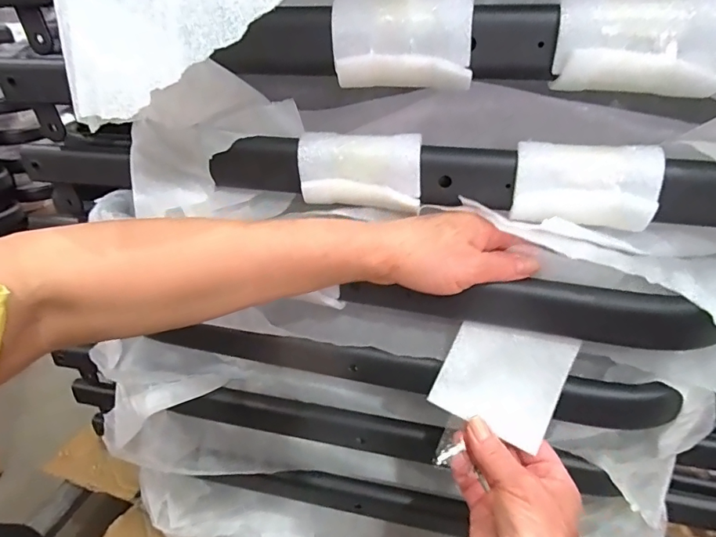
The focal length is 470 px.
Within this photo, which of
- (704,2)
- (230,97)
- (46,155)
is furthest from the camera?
(46,155)

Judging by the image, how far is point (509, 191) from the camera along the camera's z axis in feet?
0.982

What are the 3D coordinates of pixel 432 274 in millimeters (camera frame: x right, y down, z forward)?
(46, 4, 286)

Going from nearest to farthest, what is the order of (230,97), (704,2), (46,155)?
(704,2), (230,97), (46,155)

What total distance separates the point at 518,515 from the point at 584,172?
0.672 ft

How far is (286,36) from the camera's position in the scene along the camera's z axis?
29.0cm

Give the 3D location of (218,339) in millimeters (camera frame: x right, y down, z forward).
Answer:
(-126, 64, 420)

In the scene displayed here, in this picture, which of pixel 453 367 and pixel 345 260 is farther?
pixel 453 367

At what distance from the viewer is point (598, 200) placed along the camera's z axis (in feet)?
0.917

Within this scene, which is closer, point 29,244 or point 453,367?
point 29,244

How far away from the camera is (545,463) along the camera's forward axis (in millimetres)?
310

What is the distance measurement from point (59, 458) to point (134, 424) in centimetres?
32.9

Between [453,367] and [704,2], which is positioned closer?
[704,2]

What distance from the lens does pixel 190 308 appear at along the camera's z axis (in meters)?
0.275

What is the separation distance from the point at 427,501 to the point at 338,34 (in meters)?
0.405

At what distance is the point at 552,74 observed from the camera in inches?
10.58

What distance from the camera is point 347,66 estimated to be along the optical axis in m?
0.282

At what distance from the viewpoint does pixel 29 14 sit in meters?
0.431

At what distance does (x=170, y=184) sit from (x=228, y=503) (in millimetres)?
355

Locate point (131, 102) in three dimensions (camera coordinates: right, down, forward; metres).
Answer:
(-0.095, -0.070, 0.196)

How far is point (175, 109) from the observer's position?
0.994ft

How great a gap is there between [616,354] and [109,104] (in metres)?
0.362

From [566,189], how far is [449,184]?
0.071m
